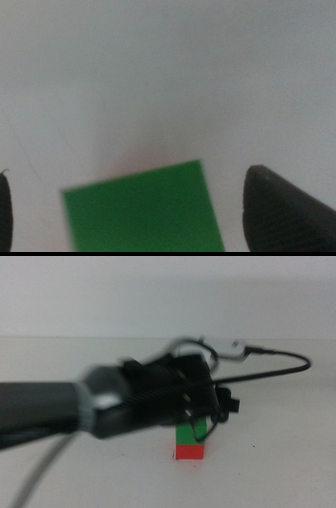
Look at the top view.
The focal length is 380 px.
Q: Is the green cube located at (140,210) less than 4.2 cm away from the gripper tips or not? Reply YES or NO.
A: YES.
